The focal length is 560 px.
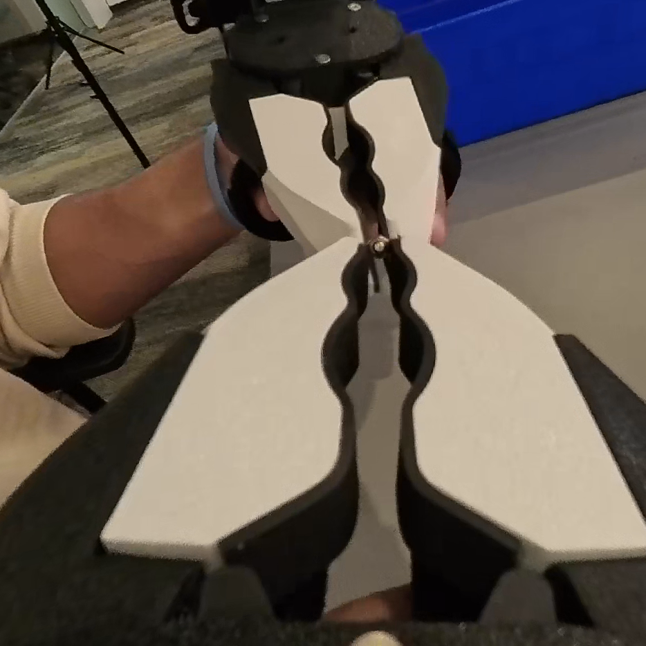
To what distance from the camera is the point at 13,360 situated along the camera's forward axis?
0.462 meters

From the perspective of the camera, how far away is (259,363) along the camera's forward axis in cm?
9.0

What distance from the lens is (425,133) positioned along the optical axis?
0.630ft

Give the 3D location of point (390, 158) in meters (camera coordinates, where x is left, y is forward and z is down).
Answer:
(-0.025, 0.187, -0.058)

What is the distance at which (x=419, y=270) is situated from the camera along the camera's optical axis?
11.0cm

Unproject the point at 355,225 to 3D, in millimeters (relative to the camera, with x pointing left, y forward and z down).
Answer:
(-11, 171, -31)

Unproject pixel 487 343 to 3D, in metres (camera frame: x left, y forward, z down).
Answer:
(-0.028, 0.091, 0.003)

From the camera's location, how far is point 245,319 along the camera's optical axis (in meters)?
0.100

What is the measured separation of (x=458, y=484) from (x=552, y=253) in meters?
0.286

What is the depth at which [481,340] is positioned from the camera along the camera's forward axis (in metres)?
0.091

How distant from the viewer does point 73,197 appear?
0.421m

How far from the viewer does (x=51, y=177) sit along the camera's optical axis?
8.832ft

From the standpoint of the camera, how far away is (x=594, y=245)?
0.312 m
